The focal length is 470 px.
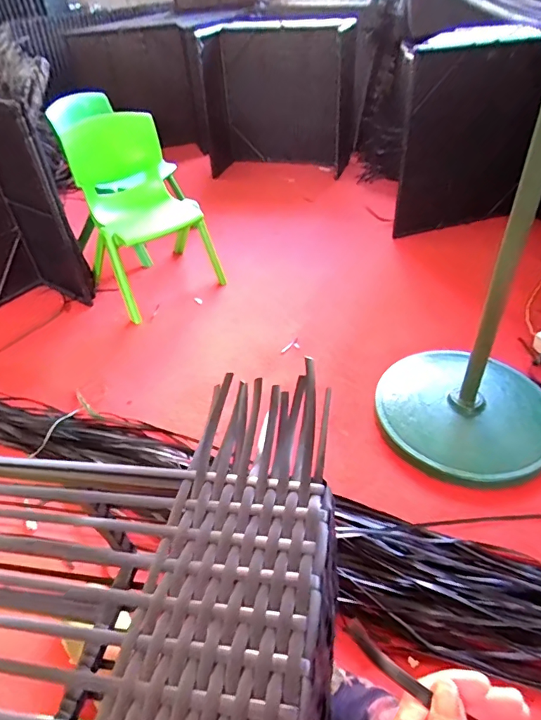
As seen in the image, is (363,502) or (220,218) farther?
(220,218)

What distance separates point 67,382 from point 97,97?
3.193 feet

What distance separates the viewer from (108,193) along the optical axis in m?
1.459

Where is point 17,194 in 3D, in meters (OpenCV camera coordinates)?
(-0.803, -0.525, 1.490)

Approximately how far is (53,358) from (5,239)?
475 mm

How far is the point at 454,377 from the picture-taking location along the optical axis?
3.645ft

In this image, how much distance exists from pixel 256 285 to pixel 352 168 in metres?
0.975

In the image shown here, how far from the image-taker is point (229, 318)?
141.4cm

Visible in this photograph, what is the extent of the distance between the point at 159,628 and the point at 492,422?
2.989 ft

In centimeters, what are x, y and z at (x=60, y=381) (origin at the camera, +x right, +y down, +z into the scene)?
(-57.5, 5.9, 128.4)

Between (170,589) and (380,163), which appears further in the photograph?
(380,163)

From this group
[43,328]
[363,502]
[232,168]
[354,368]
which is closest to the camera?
[363,502]

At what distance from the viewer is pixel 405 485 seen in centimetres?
97.8

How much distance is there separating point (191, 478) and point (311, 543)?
11.6 cm

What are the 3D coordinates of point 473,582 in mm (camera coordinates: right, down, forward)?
(349, 383, 806)

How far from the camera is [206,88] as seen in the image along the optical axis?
7.582ft

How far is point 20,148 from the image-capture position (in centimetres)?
144.3

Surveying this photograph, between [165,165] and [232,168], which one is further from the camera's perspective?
[232,168]

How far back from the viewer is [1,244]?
4.942 feet

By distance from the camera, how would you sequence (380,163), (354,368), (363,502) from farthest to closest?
(380,163), (354,368), (363,502)

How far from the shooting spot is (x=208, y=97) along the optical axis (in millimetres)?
2308

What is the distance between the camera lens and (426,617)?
781mm

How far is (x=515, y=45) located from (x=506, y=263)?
416 mm
